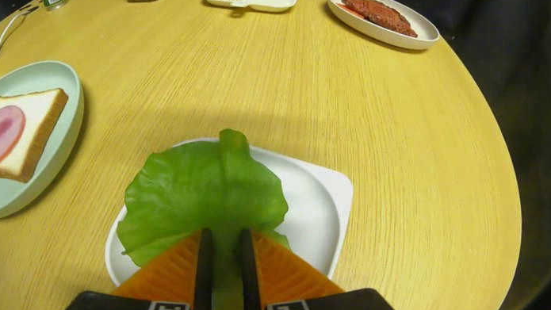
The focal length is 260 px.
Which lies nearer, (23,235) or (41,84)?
(23,235)

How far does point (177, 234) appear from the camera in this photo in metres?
0.142

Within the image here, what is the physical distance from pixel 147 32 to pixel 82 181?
0.265 m

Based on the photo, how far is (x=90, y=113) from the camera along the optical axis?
0.688 ft

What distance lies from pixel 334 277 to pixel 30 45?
603mm

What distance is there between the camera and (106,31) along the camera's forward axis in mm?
300

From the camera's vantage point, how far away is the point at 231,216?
150 millimetres

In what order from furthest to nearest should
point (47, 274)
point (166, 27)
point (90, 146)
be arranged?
point (166, 27) → point (90, 146) → point (47, 274)

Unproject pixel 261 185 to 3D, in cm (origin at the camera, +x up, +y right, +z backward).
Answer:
(-2.2, -0.9, -16.2)

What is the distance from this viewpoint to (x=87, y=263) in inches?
5.38

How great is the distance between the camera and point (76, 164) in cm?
17.9

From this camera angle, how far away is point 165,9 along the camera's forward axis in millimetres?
343

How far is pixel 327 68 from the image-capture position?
27.6 centimetres

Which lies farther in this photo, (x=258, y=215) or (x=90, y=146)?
(x=90, y=146)

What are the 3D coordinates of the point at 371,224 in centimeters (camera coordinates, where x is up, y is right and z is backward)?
(-6.0, 7.3, -18.1)

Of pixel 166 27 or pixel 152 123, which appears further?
pixel 166 27

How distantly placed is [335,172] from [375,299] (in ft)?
0.402

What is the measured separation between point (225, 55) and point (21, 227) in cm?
30.0

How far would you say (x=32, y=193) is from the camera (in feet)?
0.434

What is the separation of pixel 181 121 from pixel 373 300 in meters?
0.207

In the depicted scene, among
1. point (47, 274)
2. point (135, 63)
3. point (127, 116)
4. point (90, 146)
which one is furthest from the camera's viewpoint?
point (135, 63)

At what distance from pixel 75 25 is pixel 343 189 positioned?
1.723 feet

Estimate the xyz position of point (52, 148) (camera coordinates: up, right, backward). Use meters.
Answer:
(0.001, -0.195, -0.169)
